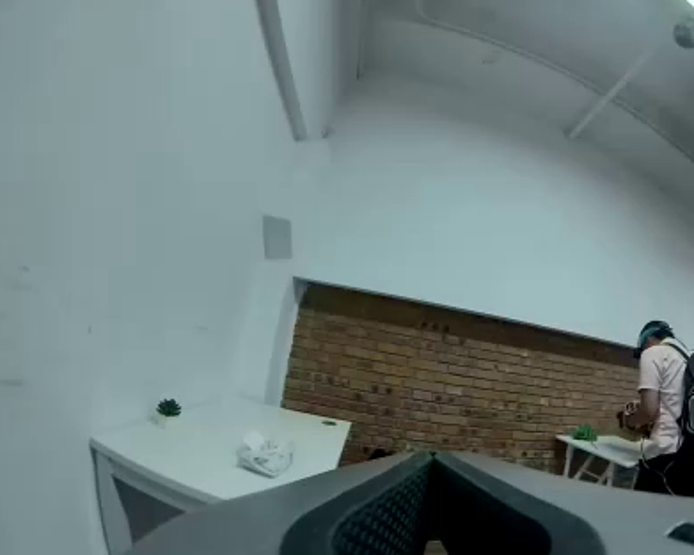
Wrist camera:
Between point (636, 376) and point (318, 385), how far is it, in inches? 89.4 inches
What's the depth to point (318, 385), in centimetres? 140.3 centimetres
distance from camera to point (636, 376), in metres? 1.132 metres
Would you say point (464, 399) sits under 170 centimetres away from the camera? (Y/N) Y
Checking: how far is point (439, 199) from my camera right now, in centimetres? 147.6 centimetres
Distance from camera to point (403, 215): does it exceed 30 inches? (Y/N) Y
